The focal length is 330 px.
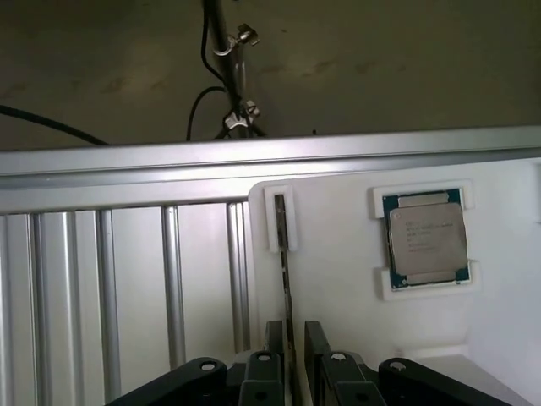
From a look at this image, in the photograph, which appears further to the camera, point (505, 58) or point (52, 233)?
point (505, 58)

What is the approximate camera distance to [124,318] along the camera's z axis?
19.6cm

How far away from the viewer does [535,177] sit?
0.197 metres

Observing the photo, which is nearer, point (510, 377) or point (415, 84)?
point (510, 377)

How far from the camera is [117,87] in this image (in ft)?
3.467

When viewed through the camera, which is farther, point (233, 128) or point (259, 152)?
point (233, 128)

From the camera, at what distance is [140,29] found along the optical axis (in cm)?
107.4

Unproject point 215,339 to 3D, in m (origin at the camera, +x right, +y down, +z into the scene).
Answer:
(-0.032, 0.079, 0.199)

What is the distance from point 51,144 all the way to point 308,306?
113.4 cm

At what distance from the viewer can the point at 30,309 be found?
19.4cm

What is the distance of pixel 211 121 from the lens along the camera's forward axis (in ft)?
3.461

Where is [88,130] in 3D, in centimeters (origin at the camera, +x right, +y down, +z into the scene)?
(-57.4, -24.1, 104.4)

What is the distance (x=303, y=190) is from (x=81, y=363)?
16.5 centimetres

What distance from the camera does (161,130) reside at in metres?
1.048

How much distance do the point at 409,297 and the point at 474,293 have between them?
1.66 inches

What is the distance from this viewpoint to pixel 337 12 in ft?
3.602

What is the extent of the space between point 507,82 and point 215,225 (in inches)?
51.16

